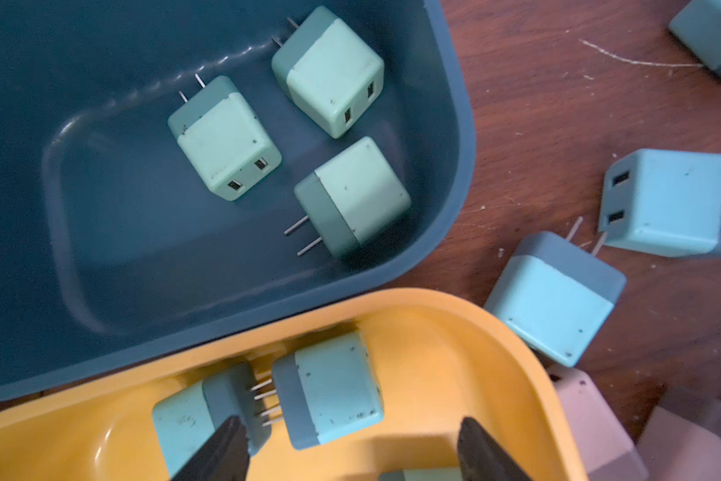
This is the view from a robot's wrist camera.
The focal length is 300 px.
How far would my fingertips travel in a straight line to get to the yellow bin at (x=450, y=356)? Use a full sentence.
Measured from the fingertips, the yellow bin at (x=450, y=356) is 0.082m away.
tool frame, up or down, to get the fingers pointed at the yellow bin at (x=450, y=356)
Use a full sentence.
To aim directly at the yellow bin at (x=450, y=356), the end effector must shift, in its own frame, down.
